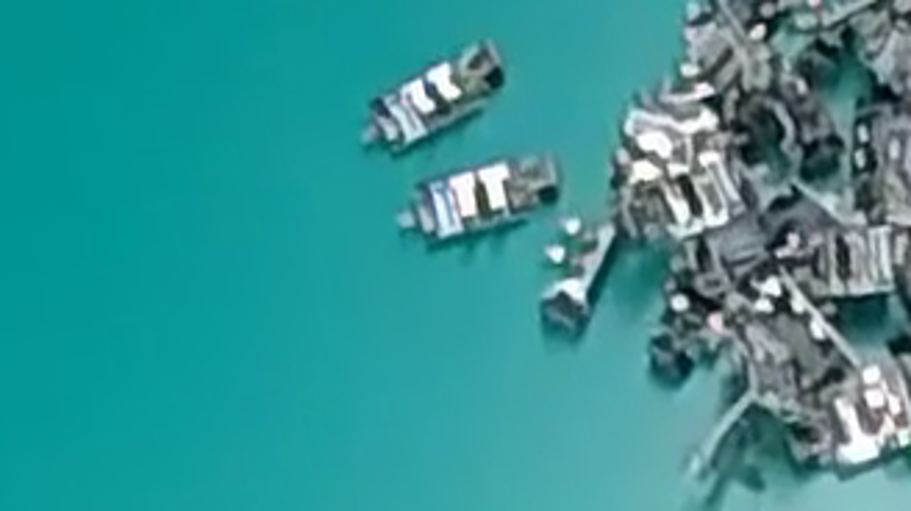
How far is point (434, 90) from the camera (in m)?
0.363
